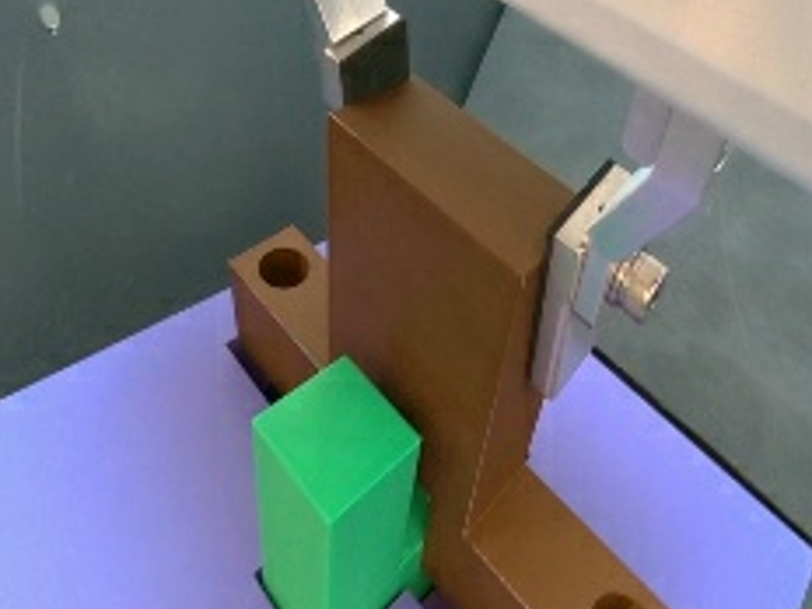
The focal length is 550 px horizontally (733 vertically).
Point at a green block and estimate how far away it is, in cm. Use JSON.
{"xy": [334, 460], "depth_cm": 13.0}
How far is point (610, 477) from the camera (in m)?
0.216
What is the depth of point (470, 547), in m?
0.154
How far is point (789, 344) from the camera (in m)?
0.295
